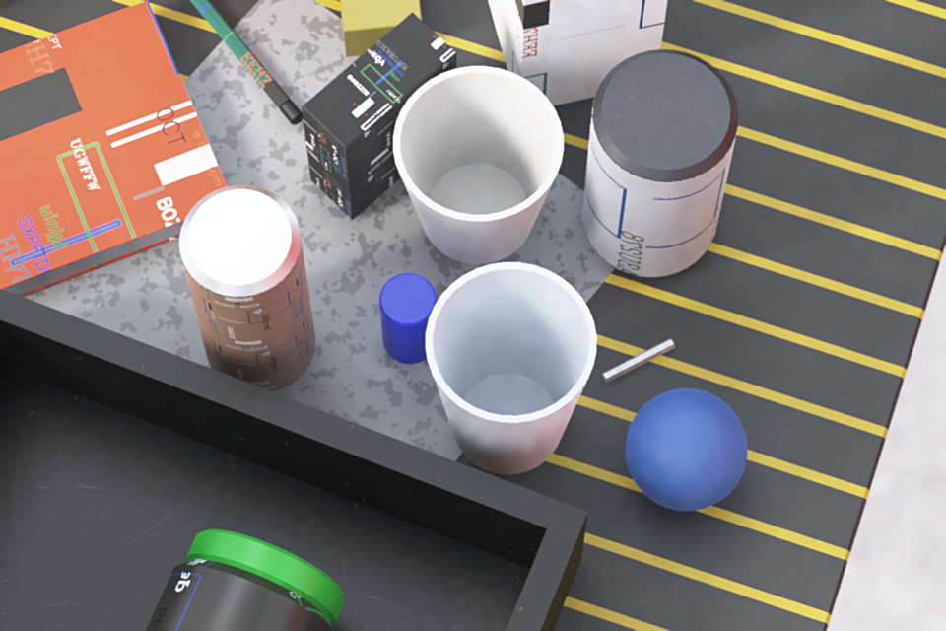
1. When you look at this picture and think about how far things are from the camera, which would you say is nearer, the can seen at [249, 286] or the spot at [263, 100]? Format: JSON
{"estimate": "can seen at [249, 286]"}
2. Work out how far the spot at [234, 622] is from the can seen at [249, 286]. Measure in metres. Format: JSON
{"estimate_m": 0.15}
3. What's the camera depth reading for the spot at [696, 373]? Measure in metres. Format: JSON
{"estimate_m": 1.33}
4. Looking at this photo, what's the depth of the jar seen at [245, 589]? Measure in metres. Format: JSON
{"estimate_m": 1.20}
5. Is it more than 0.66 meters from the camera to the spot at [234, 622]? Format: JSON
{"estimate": true}
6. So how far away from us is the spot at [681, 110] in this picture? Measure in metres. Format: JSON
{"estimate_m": 1.24}
